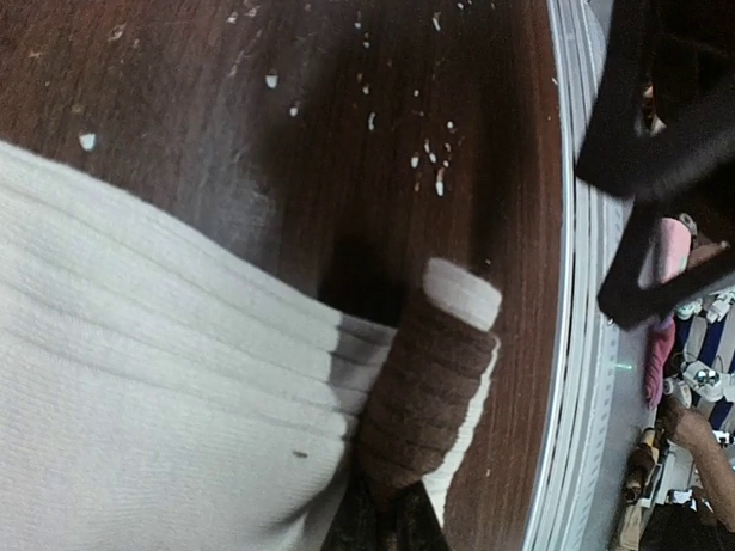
1. So which is further, the surface at (353, 77) or the surface at (575, 307)?
It would be the surface at (575, 307).
2. Is the distance from the camera to the surface at (385, 61) greater than the distance to the surface at (448, 297)?
yep
3. Could you estimate how far the surface at (675, 43) is from the camera? A rough figure will do.
The camera is 8 cm from the surface at (675, 43).
4. How far is the surface at (605, 302) from me, looking through this camera? A rough figure will do.
Depth: 12 cm.
5. For this image, determine the depth of the surface at (314, 175). A rough figure will do.
Estimated at 9 cm.
